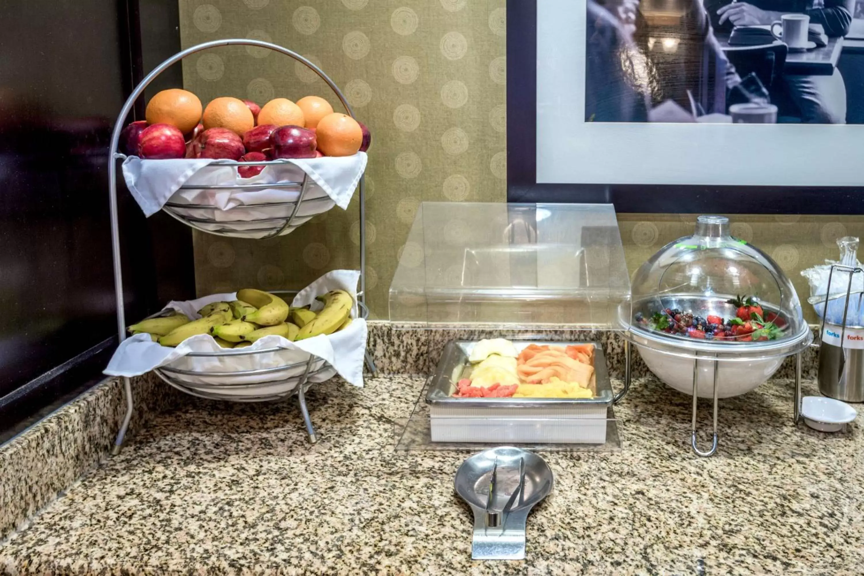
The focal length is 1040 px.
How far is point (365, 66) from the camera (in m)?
1.718
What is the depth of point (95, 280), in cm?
152.1
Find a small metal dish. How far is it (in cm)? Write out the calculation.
Pixel: (502, 498)
Opposite edges: (492, 559), (511, 446)
Span in pixels = √((511 - 492)² + (559 - 446)²) = 115 px
Physical span ≈ 14.2 cm
Depth = focal length · physical span / span in pixels = 1040 · 14.2 / 115 = 128.4 cm
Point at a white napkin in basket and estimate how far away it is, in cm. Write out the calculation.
Pixel: (317, 345)
Opposite edges: (112, 356), (364, 327)
Span in pixels = √((364 - 112)² + (356 - 327)²) = 254 px
Physical span ≈ 35.3 cm
Depth = focal length · physical span / span in pixels = 1040 · 35.3 / 254 = 144.5 cm
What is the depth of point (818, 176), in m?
1.660
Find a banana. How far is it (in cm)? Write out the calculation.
Pixel: (194, 328)
Opposite edges: (159, 343), (230, 314)
Span in pixels = √((230 - 159)² + (343 - 314)²) = 77 px
Physical span ≈ 10.9 cm
Depth = focal length · physical span / span in pixels = 1040 · 10.9 / 77 = 147.2 cm
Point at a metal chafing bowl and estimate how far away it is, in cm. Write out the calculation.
Pixel: (460, 363)
Opposite edges: (431, 380), (611, 385)
Span in pixels = √((611 - 431)² + (385 - 380)²) = 180 px
Physical span ≈ 26.0 cm
Depth = focal length · physical span / span in pixels = 1040 · 26.0 / 180 = 150.2 cm
